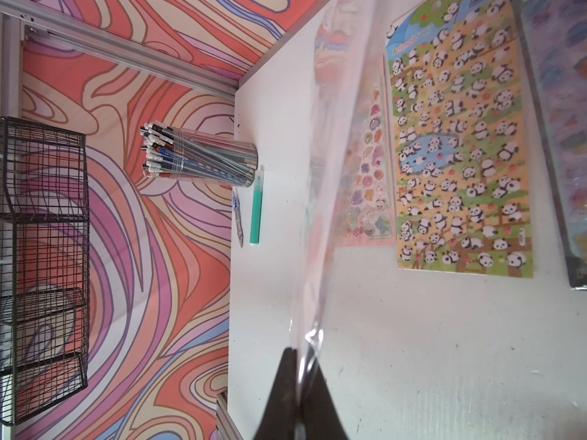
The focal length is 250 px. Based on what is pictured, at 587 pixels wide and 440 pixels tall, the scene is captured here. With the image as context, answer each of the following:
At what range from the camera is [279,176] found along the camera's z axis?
42.1 centimetres

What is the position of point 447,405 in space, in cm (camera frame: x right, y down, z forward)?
(12.7, 14.2, 20.1)

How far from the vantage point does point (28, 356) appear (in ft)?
1.350

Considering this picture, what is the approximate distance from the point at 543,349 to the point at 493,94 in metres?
0.170

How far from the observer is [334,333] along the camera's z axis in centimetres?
30.5

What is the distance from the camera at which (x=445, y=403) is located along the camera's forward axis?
201 mm

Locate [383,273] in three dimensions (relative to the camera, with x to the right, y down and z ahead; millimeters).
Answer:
(93, 52, 253)

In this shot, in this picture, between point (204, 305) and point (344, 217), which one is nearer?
point (344, 217)

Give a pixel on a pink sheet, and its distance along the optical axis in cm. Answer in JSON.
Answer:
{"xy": [371, 182], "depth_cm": 26.9}

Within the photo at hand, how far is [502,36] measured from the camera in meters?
0.179

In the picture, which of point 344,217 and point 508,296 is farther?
point 344,217

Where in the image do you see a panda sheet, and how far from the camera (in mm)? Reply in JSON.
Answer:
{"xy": [460, 152], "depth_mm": 199}

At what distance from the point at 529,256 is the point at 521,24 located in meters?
0.152

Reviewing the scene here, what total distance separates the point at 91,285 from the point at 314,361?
22.26 inches

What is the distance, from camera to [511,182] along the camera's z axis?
172 mm

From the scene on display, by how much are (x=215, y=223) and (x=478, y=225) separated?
541mm

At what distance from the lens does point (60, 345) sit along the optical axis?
43.1 centimetres

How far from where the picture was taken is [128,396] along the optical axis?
1.702ft

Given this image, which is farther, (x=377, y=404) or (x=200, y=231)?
(x=200, y=231)
